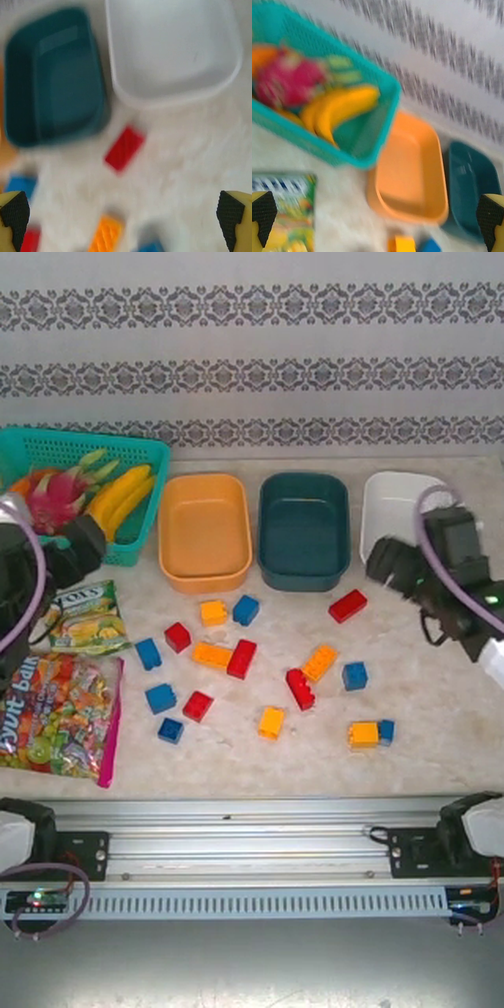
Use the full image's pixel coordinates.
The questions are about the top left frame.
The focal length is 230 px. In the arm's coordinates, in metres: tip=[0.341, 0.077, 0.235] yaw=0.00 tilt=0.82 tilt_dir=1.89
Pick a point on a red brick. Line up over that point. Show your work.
Red brick: pixel (124, 148)
Going straight down, the gripper lands at: (176, 194)
Error right in the picture ≈ -0.065 m
Error up in the picture ≈ 0.063 m
Picture right, in the arm's axes = (cos(yaw), sin(yaw)) = (cos(0.00), sin(0.00)) = (1.000, 0.000)
Picture up, in the arm's axes = (-sin(yaw), cos(yaw)) = (0.000, 1.000)
Move = error right × picture right + error up × picture up = -0.065 × (1.000, 0.000) + 0.063 × (0.000, 1.000) = (-0.065, 0.063) m
New position = tip + move = (0.341, 0.077) + (-0.065, 0.063) = (0.276, 0.140) m
Distance to move = √((-0.065)² + 0.063²) = 0.091 m
Lined up before the move (within 0.02 m)? 0.091 ≥ 0.02, so no
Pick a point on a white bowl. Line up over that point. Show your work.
White bowl: pixel (168, 40)
Going straight down, the gripper lands at: (176, 194)
Error right in the picture ≈ 0.006 m (measured in the arm's xy plane; from this camera angle, the point appears left of the landing spot)
Error up in the picture ≈ 0.241 m
Picture right, in the arm's axes = (cos(yaw), sin(yaw)) = (cos(0.00), sin(0.00)) = (1.000, 0.000)
Picture up, in the arm's axes = (-sin(yaw), cos(yaw)) = (0.000, 1.000)
Move = error right × picture right + error up × picture up = 0.006 × (1.000, 0.000) + 0.241 × (0.000, 1.000) = (0.006, 0.241) m
New position = tip + move = (0.341, 0.077) + (0.006, 0.241) = (0.347, 0.318) m
Distance to move = √(0.006² + 0.241²) = 0.241 m
Lined up before the move (within 0.02 m)? 0.241 ≥ 0.02, so no
